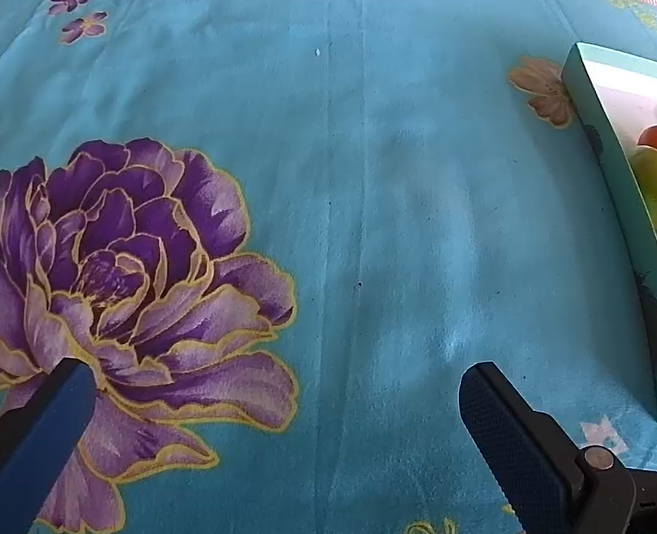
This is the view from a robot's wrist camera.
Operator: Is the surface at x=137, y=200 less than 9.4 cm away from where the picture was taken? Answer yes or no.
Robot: no
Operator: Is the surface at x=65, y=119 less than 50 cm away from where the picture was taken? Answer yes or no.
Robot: yes
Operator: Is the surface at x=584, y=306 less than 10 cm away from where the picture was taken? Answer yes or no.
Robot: no
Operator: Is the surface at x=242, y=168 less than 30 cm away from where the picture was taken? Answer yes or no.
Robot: yes
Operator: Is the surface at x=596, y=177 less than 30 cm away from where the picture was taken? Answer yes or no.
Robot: yes
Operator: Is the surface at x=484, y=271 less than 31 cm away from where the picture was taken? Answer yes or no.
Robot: yes
